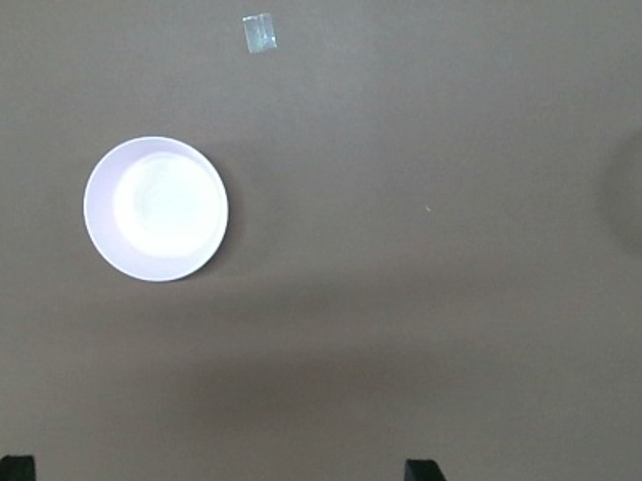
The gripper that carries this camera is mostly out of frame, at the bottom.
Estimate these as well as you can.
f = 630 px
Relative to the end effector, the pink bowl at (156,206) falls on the left.
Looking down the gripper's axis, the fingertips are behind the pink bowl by 0.397 m.
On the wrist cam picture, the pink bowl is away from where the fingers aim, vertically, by 0.053 m up.
